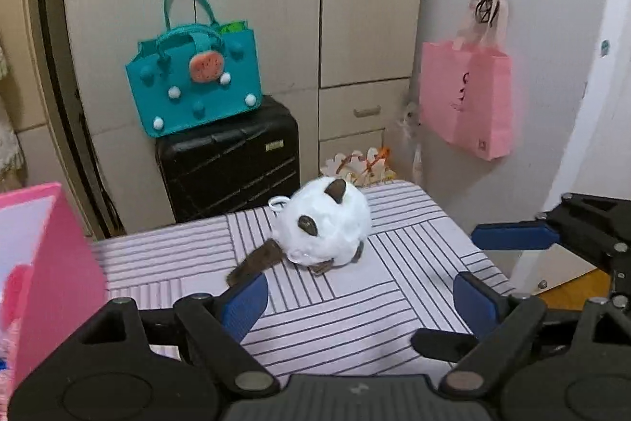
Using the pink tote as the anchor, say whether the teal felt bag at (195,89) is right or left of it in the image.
left

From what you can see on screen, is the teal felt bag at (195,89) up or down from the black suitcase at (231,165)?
up

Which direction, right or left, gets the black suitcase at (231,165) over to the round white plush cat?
right

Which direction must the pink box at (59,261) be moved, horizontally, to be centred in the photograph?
right

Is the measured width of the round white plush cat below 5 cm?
no

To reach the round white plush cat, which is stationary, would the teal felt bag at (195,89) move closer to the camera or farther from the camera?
closer

